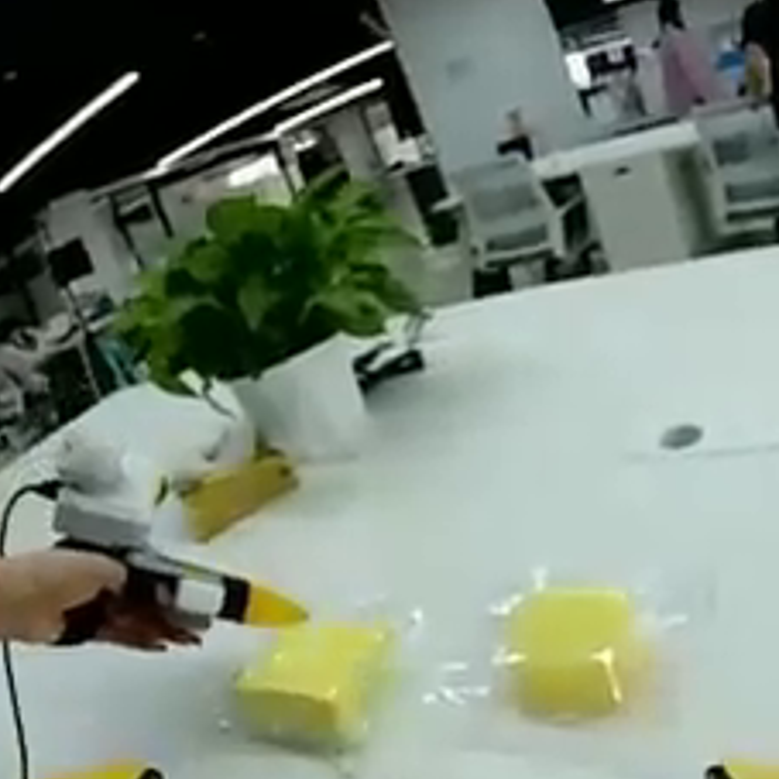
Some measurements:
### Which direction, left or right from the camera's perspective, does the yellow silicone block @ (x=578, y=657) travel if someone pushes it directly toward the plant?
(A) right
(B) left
B

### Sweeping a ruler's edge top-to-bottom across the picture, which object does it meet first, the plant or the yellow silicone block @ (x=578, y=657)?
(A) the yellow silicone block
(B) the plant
B

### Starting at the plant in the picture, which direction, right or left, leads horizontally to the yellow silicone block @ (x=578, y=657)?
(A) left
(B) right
B

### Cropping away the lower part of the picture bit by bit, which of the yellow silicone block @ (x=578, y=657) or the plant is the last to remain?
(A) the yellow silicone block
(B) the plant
B

